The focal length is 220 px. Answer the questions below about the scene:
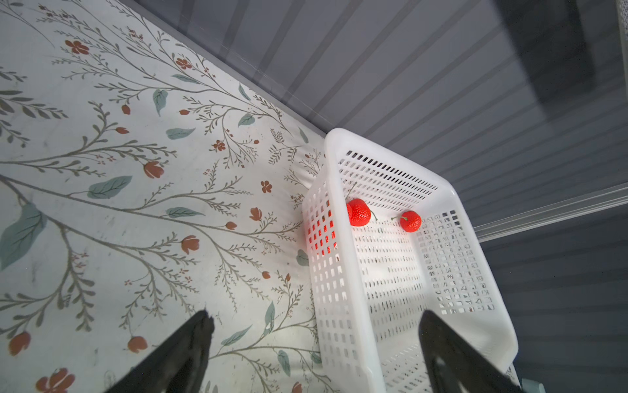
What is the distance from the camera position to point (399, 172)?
1.077 ft

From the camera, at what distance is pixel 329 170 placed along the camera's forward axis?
0.205m

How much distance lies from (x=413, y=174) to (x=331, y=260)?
0.206m

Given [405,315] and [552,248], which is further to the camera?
[552,248]

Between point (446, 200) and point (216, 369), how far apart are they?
0.430m

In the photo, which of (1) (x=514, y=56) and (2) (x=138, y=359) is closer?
(2) (x=138, y=359)

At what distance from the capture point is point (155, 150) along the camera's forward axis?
0.701ft

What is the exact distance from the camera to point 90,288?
152mm

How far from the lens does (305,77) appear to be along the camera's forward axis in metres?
0.360

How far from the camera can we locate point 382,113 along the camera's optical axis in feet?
1.339

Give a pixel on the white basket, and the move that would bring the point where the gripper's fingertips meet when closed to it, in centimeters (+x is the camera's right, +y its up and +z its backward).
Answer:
(346, 272), offset (2.5, -0.4, -7.5)

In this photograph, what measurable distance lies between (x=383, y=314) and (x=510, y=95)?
1.297 feet

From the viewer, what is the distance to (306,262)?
0.910 ft

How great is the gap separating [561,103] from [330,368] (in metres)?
0.537

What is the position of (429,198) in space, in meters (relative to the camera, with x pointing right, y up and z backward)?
(0.223, -0.004, -0.424)

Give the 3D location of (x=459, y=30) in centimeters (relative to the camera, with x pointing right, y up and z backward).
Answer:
(19.8, 21.0, -29.9)

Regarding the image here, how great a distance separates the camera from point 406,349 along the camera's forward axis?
12.71 inches

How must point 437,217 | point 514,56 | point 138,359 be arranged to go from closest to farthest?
point 138,359 < point 514,56 < point 437,217
